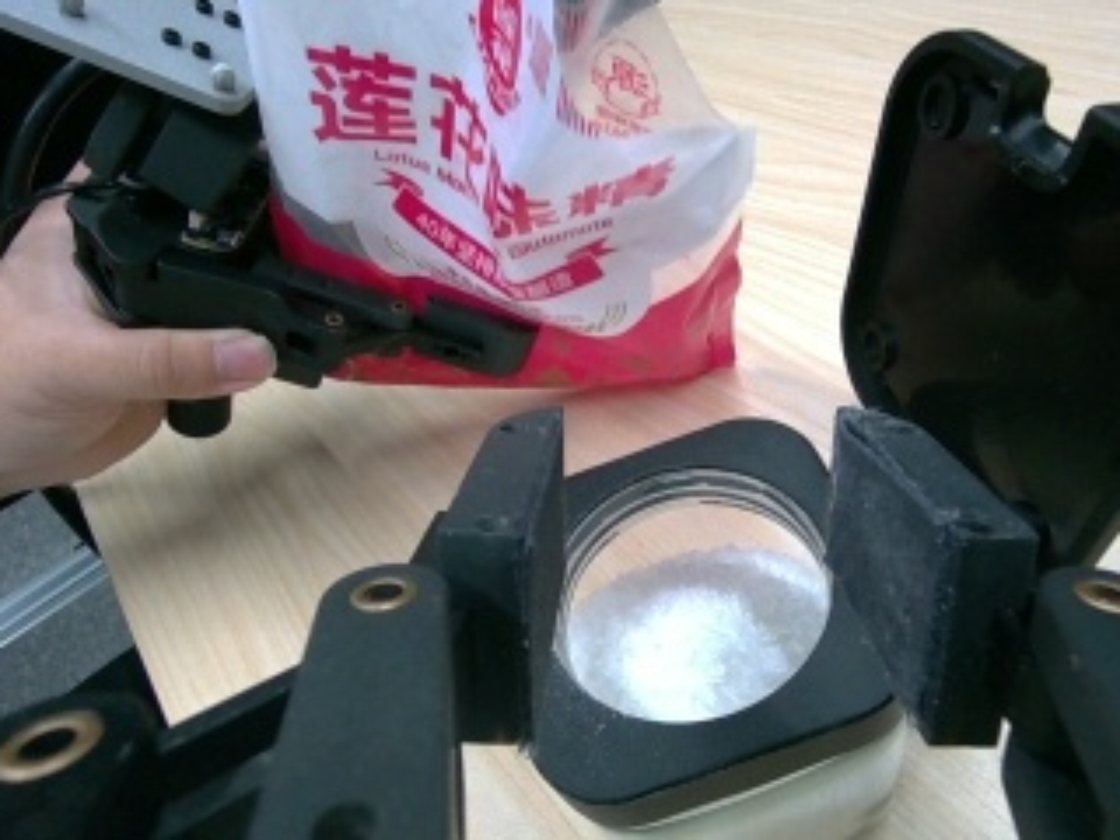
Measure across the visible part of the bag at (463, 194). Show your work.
Real size ≈ 13.0 cm
Edges: (274, 194), (743, 194)
Apparent size = 743 - 274 = 469 px
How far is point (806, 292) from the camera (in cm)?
32.7
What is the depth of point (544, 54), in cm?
16.2
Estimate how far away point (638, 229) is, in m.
0.202
